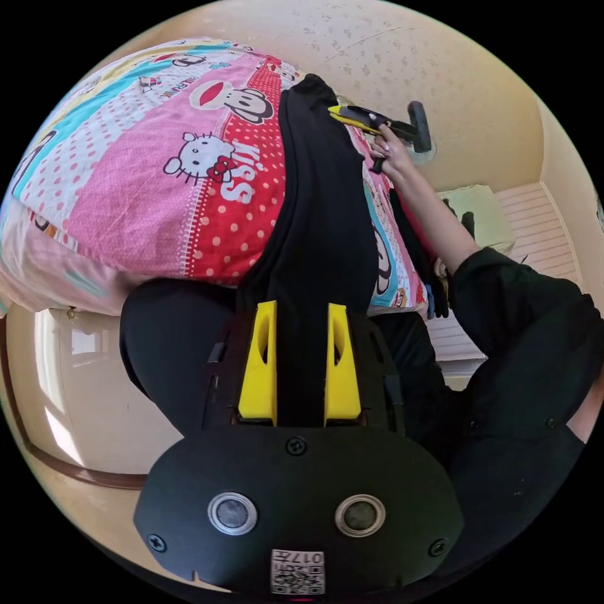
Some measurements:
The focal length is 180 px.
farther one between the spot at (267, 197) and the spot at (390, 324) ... spot at (390, 324)
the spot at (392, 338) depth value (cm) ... 61.4
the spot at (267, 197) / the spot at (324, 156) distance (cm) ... 21.4
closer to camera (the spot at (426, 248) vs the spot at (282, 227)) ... spot at (282, 227)
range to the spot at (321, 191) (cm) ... 25.8
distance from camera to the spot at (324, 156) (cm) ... 28.5
